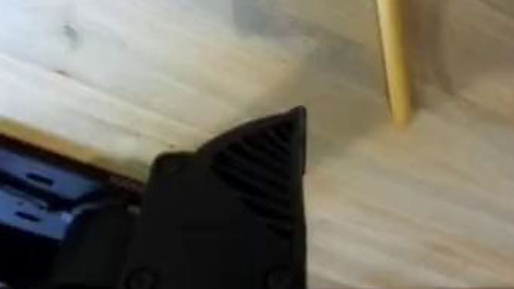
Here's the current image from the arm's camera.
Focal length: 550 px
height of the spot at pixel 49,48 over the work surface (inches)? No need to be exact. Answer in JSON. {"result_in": 0}
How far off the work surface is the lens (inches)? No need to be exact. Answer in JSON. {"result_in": 9}
